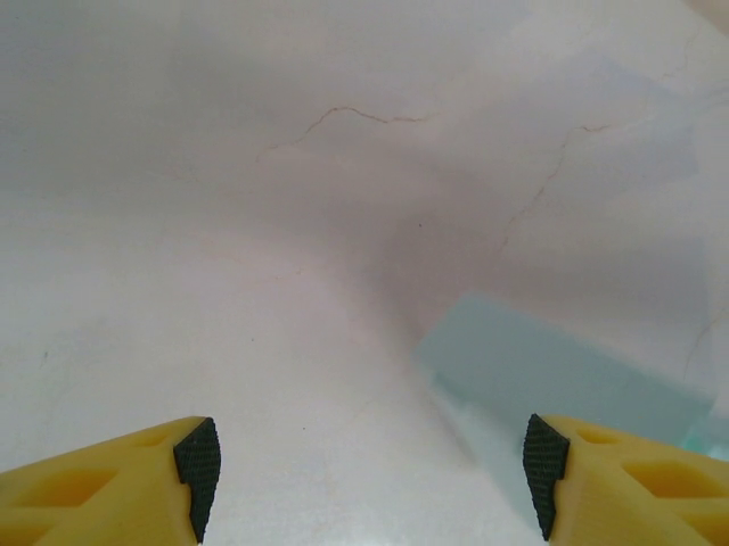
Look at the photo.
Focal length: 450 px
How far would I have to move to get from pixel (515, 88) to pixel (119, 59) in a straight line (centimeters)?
~28.7 centimeters
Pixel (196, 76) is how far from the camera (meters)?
Approximately 0.232 meters.
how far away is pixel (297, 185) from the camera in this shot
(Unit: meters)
That's 0.253 meters.
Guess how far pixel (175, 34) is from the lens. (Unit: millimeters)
Roughly 229 millimeters from the viewpoint.
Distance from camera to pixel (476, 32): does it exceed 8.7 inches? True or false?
true
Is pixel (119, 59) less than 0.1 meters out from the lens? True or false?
false
